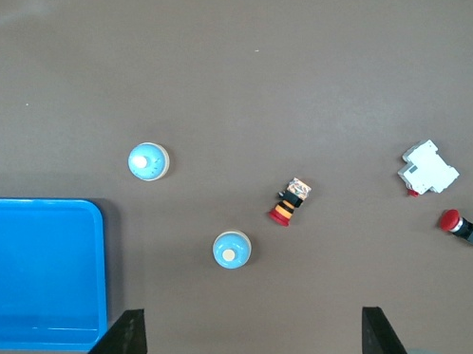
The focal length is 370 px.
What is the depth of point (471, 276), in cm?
61.2
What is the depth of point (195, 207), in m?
0.628
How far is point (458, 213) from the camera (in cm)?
58.3
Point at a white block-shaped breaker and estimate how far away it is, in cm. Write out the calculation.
Location: (425, 172)
Edge pixels: (407, 151), (441, 190)
Apparent size = √((441 − 407)² + (190 − 151)²) = 52 px
Actual size ≈ 8.2 cm
Distance from the camera = focal length × actual size ÷ apparent size = 370 × 8.2 ÷ 52 = 58.3 cm
